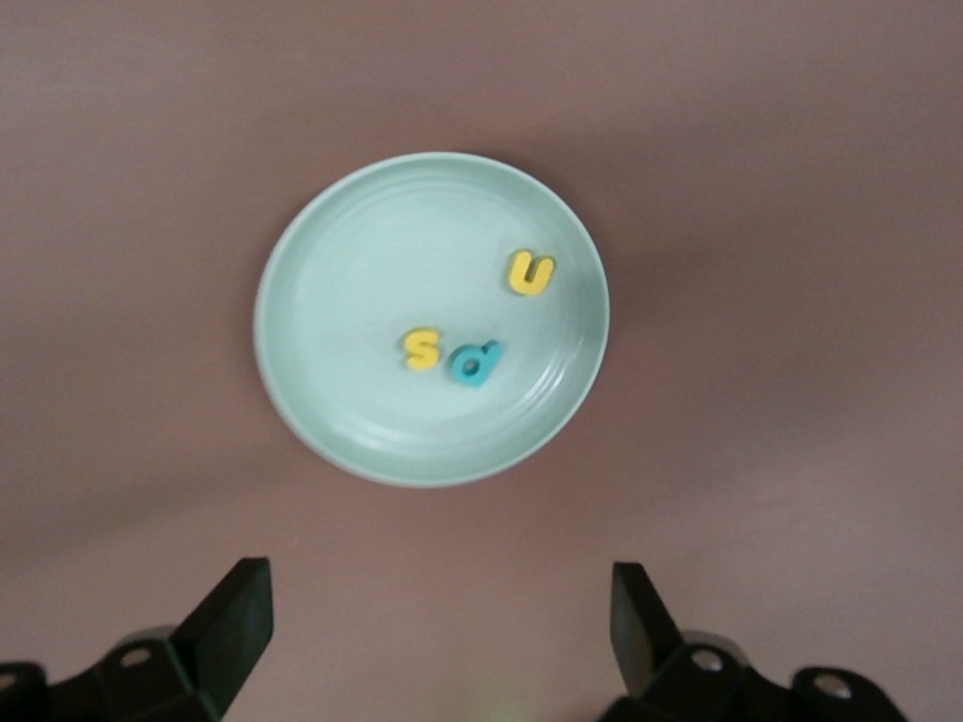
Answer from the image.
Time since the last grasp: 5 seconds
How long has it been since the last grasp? 5 seconds
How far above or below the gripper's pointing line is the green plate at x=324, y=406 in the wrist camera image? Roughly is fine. Just 12mm up.
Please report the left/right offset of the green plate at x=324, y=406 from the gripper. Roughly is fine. That's 84mm left.
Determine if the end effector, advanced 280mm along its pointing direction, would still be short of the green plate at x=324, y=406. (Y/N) N
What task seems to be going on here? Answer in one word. Sorting
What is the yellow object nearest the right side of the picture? A yellow letter U
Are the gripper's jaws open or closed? The gripper's jaws are open.
